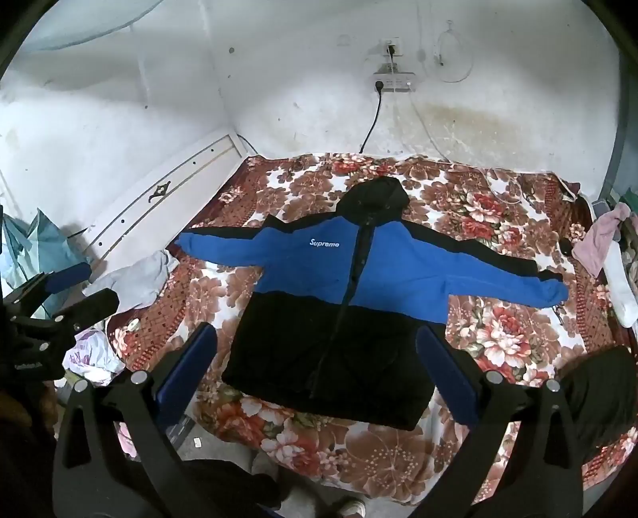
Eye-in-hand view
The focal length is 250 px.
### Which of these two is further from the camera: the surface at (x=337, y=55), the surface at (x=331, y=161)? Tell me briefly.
the surface at (x=331, y=161)

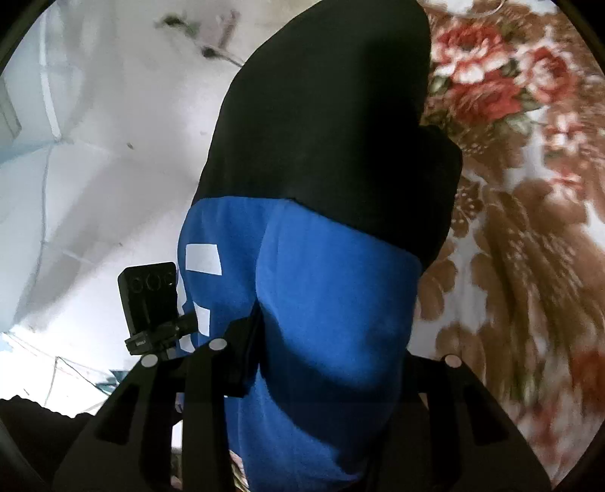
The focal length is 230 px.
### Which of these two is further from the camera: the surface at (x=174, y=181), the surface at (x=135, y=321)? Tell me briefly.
the surface at (x=174, y=181)

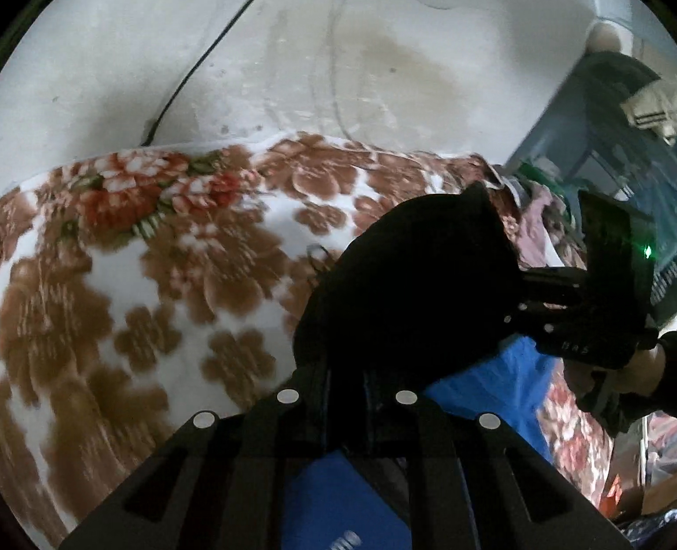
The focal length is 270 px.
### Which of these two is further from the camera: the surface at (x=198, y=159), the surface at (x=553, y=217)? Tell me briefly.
the surface at (x=553, y=217)

